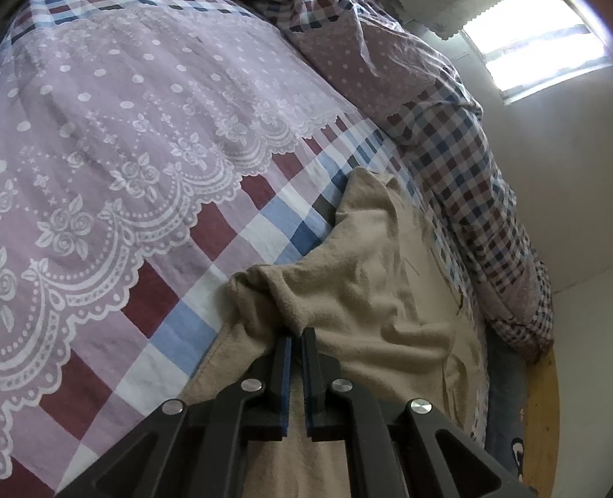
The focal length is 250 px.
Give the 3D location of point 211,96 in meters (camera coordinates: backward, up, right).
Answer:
(-0.150, 0.112, -0.066)

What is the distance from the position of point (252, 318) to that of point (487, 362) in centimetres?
109.4

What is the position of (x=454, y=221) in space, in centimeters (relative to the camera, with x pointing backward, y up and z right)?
(-55.8, 7.5, 37.1)

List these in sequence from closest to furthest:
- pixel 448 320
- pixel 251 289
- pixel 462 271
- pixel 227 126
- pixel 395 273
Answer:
1. pixel 251 289
2. pixel 227 126
3. pixel 395 273
4. pixel 448 320
5. pixel 462 271

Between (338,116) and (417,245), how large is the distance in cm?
19.8

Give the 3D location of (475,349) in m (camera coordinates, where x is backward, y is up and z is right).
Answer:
(-0.418, -0.201, 0.361)

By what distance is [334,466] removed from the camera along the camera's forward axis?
99 mm

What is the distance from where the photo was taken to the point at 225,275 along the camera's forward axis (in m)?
0.115

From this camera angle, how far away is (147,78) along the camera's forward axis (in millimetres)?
114

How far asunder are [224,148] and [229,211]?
0.152 feet

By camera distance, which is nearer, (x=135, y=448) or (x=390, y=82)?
(x=135, y=448)

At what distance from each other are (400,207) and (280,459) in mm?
293

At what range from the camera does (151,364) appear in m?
0.072

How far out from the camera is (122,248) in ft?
0.269

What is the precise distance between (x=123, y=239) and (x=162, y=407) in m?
0.067

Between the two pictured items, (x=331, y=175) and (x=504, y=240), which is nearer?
(x=331, y=175)

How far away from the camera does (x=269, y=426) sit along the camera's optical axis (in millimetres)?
56

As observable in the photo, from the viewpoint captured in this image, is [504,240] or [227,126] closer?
[227,126]

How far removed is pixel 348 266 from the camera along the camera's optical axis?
14.9cm

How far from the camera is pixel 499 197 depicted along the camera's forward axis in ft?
1.659

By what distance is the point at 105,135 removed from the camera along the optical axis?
0.285 ft

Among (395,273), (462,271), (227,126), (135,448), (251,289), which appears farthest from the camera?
(462,271)

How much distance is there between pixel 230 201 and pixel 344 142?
0.190 m
